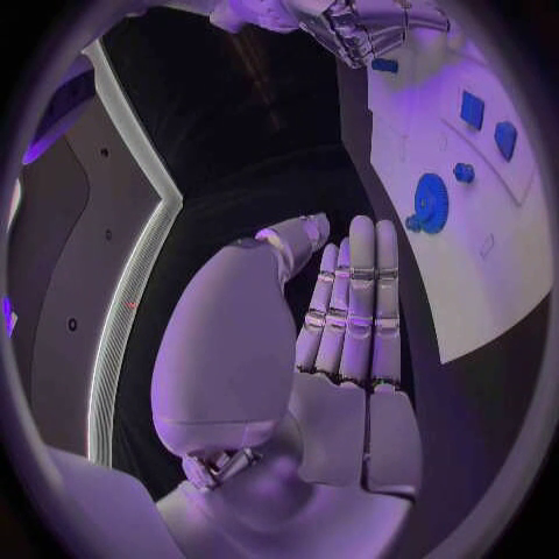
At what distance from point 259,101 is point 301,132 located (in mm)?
293

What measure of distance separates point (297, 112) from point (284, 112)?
0.075 meters

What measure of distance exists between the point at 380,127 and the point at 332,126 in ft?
2.243

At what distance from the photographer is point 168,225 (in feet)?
4.009

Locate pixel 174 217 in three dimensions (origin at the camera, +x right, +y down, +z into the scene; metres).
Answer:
(-1.036, -0.484, 1.282)

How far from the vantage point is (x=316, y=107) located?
2.229 ft

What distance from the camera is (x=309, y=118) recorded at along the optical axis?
2.407 ft

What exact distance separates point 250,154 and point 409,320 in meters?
1.170

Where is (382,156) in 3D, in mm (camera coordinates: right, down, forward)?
(224, -220, 271)

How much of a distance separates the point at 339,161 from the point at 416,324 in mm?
759

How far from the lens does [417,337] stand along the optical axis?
21.4 cm

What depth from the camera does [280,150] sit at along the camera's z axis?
3.051 feet

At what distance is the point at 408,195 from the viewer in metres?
0.199

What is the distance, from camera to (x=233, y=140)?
0.916 m

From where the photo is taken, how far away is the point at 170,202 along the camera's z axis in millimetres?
1260

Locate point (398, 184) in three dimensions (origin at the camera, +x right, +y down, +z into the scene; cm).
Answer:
(21.6, -14.1, 22.6)

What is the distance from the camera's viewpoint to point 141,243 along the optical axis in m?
1.011
